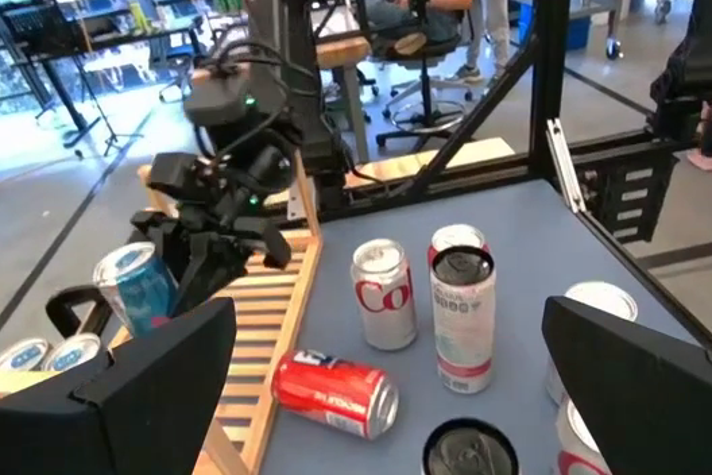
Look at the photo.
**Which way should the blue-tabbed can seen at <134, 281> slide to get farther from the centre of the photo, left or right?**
left

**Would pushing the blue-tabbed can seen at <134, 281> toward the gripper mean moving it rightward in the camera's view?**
yes

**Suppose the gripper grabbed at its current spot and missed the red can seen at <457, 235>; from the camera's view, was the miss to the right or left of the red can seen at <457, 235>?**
left

